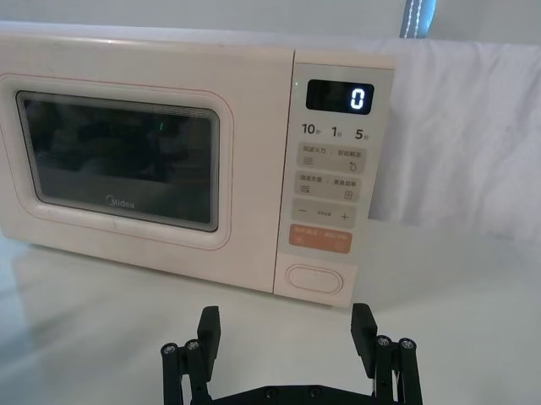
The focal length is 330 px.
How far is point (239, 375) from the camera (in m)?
0.280
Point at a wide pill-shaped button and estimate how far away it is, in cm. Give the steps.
Position in the image: (313, 278)
Edge pixels: (285, 274), (342, 283)
Apparent span = √((342 - 285)² + (283 - 274)²) = 58 px
Actual span ≈ 5.9 cm
Distance from the camera = focal length × actual span / apparent span = 330 × 5.9 / 58 = 33.6 cm
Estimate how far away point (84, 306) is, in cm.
33.9
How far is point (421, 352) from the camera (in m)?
0.318
